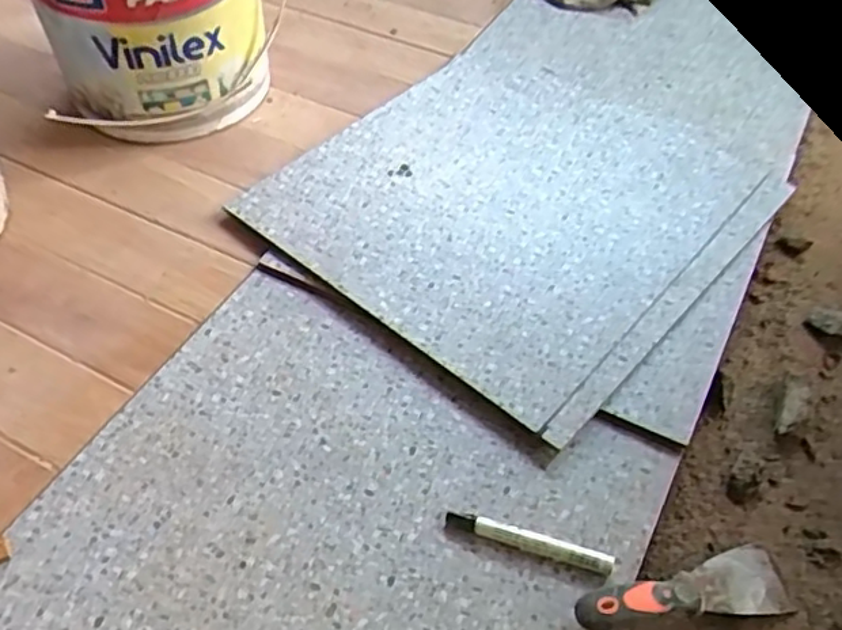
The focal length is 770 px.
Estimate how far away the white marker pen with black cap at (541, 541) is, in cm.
66.3
